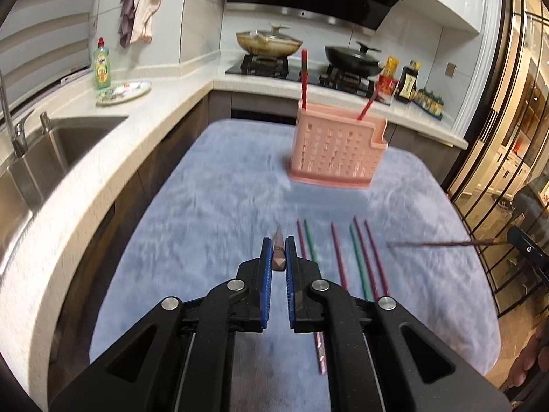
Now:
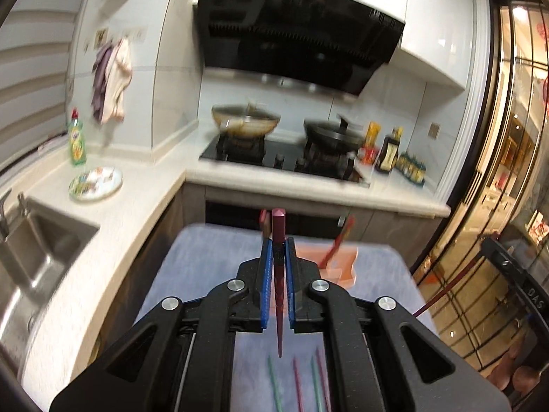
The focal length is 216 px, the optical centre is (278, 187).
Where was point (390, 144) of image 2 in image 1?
[408, 75]
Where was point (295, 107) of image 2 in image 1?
[315, 36]
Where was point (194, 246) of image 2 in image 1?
[223, 132]
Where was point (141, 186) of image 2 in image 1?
[170, 89]
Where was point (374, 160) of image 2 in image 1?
[393, 89]
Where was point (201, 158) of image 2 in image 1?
[227, 73]
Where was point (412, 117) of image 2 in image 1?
[429, 57]
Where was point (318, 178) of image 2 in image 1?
[340, 92]
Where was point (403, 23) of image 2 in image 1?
out of view
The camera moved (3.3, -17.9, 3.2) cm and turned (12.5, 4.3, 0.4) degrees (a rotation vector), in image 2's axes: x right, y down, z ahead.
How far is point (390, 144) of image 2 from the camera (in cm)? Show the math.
Same point in image 1: (408, 75)
Lens distortion: too large to triangulate
Depth by eye: about 104.6 cm
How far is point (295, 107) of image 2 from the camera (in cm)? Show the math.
Same point in image 1: (315, 36)
Lens distortion: too large to triangulate
Depth by eye: about 121.6 cm
